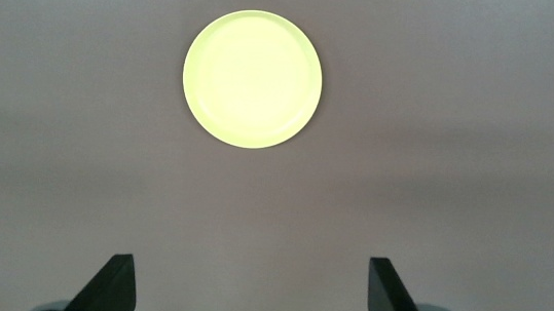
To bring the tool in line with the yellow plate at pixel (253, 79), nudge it left.
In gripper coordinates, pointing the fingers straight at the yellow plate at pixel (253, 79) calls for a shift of 2.5 centimeters to the left and 7.4 centimeters up.
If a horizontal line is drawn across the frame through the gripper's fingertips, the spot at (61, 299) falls below it.
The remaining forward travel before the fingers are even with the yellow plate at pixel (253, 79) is 39.3 centimeters.
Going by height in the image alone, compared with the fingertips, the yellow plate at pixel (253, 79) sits higher.
